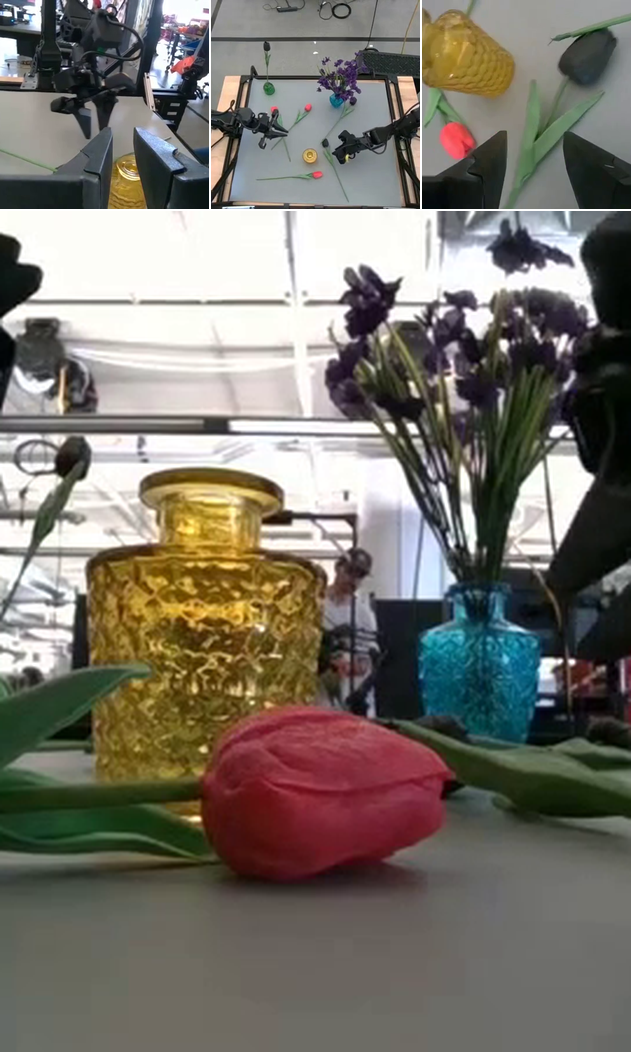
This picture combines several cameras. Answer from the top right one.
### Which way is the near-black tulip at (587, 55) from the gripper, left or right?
right

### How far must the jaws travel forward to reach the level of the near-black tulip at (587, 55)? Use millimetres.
44

